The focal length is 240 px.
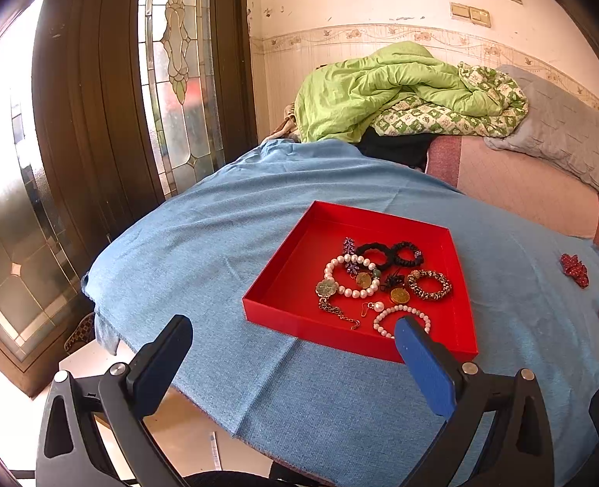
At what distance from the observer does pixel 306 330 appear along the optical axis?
21.4 centimetres

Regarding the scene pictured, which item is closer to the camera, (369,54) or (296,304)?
(296,304)

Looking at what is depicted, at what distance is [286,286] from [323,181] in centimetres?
34.2

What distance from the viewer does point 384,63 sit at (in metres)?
0.617

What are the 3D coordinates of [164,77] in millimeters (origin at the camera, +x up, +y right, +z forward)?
(645, -516, 644)

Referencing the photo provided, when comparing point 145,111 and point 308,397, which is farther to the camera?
point 145,111

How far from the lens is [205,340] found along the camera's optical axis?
0.750 ft

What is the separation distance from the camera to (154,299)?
27.1 cm

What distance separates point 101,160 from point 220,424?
0.842 m

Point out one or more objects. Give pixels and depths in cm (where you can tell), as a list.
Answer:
- red bow (573,265)
- patterned bangle (429,285)
- stained-glass door (179,84)
- red tray (280,282): 28.8 cm

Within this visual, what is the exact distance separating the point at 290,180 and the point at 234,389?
1.502 feet

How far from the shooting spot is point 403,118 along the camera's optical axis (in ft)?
2.076

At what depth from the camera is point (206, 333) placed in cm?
23.5

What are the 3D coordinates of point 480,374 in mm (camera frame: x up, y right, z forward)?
(-46, 65, 57)

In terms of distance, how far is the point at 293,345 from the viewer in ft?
0.726

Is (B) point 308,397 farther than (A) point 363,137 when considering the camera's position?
No

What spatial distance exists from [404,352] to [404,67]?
0.825 metres

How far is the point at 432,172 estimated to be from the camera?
0.657 meters
